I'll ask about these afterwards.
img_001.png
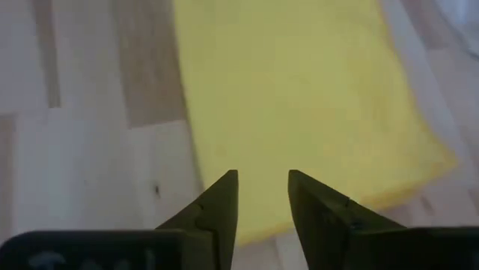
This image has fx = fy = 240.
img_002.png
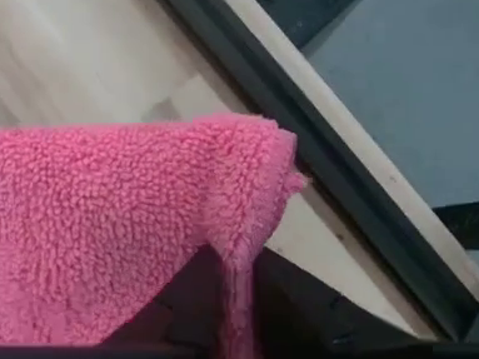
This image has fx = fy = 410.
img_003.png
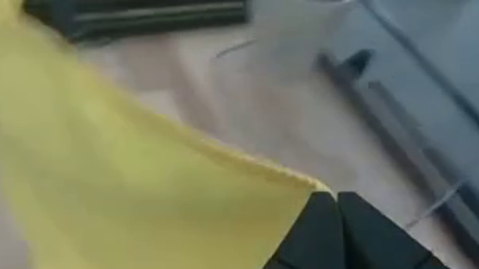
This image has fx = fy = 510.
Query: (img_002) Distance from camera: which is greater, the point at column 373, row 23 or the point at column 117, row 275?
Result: the point at column 373, row 23
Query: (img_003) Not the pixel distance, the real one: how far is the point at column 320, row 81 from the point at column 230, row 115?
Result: about 15.5cm
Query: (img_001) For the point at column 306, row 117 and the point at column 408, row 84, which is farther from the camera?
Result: the point at column 408, row 84
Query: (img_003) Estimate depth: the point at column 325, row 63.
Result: about 71.8cm
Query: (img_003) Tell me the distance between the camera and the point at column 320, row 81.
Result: about 70.5cm
